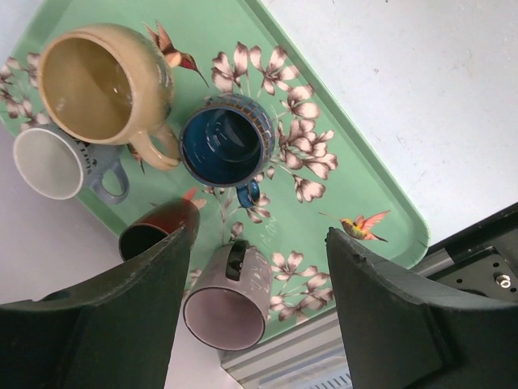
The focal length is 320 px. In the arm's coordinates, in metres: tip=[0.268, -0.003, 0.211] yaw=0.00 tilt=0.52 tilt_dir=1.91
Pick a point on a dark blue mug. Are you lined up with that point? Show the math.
Dark blue mug: pixel (227, 139)
Spot straight below the gripper: (295, 143)
Offset right in the image ≈ -0.072 m
Offset up in the image ≈ 0.001 m
Image right, in the arm's axes = (cos(yaw), sin(yaw)) = (cos(0.00), sin(0.00)) = (1.000, 0.000)
Image up, in the arm's axes = (-sin(yaw), cos(yaw)) = (0.000, 1.000)
Move = offset right × image right + offset up × image up = -0.072 × (1.000, 0.000) + 0.001 × (0.000, 1.000) = (-0.072, 0.001) m
Target = tip + move = (0.268, -0.003) + (-0.072, 0.001) = (0.196, -0.002) m
Length of the move = √((-0.072)² + 0.001²) = 0.072 m
Lined up (within 0.02 m)? 0.072 ≥ 0.02, so no
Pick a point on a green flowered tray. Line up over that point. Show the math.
Green flowered tray: pixel (324, 169)
Spot straight below the gripper: (295, 143)
Offset right in the image ≈ 0.031 m
Offset up in the image ≈ -0.028 m
Image right, in the arm's axes = (cos(yaw), sin(yaw)) = (cos(0.00), sin(0.00)) = (1.000, 0.000)
Image up, in the arm's axes = (-sin(yaw), cos(yaw)) = (0.000, 1.000)
Move = offset right × image right + offset up × image up = 0.031 × (1.000, 0.000) + (-0.028) × (0.000, 1.000) = (0.031, -0.028) m
Target = tip + move = (0.268, -0.003) + (0.031, -0.028) = (0.299, -0.031) m
Length of the move = √(0.031² + (-0.028)²) = 0.042 m
Lined up before moving (within 0.02 m)? 0.042 ≥ 0.02, so no
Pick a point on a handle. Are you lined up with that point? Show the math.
Handle: pixel (108, 198)
Spot straight below the gripper: (295, 143)
Offset right in the image ≈ -0.177 m
Offset up in the image ≈ -0.046 m
Image right, in the arm's axes = (cos(yaw), sin(yaw)) = (cos(0.00), sin(0.00)) = (1.000, 0.000)
Image up, in the arm's axes = (-sin(yaw), cos(yaw)) = (0.000, 1.000)
Move = offset right × image right + offset up × image up = -0.177 × (1.000, 0.000) + (-0.046) × (0.000, 1.000) = (-0.177, -0.046) m
Target = tip + move = (0.268, -0.003) + (-0.177, -0.046) = (0.091, -0.049) m
Length of the move = √((-0.177)² + (-0.046)²) = 0.183 m
Lined up (within 0.02 m)? 0.183 ≥ 0.02, so no
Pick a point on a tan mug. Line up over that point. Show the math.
Tan mug: pixel (107, 85)
Spot straight below the gripper: (295, 143)
Offset right in the image ≈ -0.186 m
Offset up in the image ≈ 0.057 m
Image right, in the arm's axes = (cos(yaw), sin(yaw)) = (cos(0.00), sin(0.00)) = (1.000, 0.000)
Image up, in the arm's axes = (-sin(yaw), cos(yaw)) = (0.000, 1.000)
Move = offset right × image right + offset up × image up = -0.186 × (1.000, 0.000) + 0.057 × (0.000, 1.000) = (-0.186, 0.057) m
Target = tip + move = (0.268, -0.003) + (-0.186, 0.057) = (0.082, 0.054) m
Length of the move = √((-0.186)² + 0.057²) = 0.195 m
Lined up before moving (within 0.02 m)? 0.195 ≥ 0.02, so no
